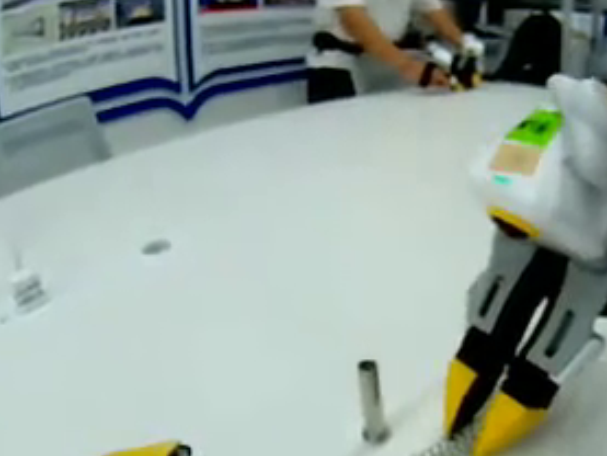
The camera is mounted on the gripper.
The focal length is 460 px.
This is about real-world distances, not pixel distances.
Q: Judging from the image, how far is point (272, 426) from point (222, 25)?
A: 2.40 metres.
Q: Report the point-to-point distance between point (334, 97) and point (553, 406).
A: 1.49 metres.
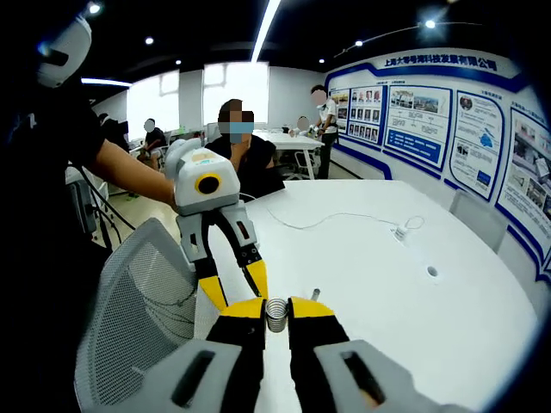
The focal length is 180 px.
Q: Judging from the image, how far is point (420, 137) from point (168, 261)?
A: 2.72 metres.
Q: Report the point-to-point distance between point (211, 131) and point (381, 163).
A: 3.43 metres.
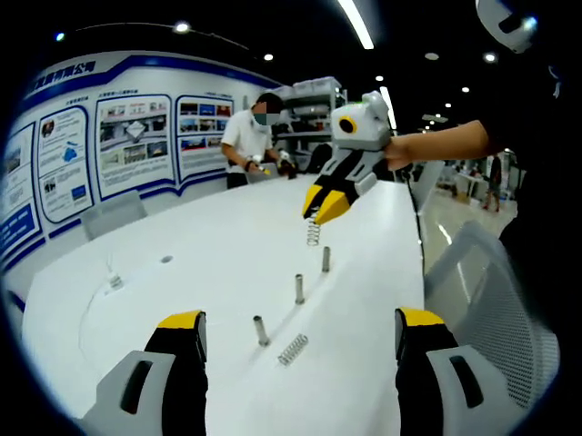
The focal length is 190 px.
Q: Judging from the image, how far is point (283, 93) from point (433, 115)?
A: 4.50 metres.
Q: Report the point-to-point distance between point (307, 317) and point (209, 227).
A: 0.51 metres.
